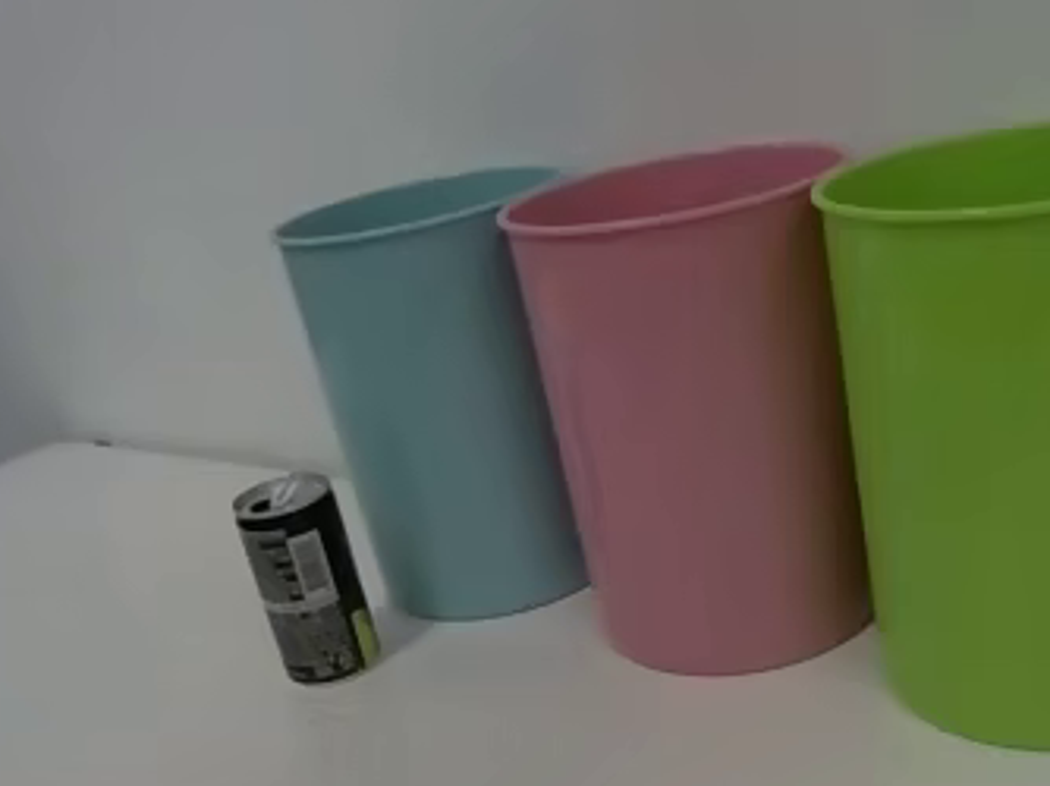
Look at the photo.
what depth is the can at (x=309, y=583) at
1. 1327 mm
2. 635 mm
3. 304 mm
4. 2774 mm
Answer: 2
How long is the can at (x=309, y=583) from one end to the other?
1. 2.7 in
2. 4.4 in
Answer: 2
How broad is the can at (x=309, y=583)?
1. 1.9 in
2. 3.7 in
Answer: 1
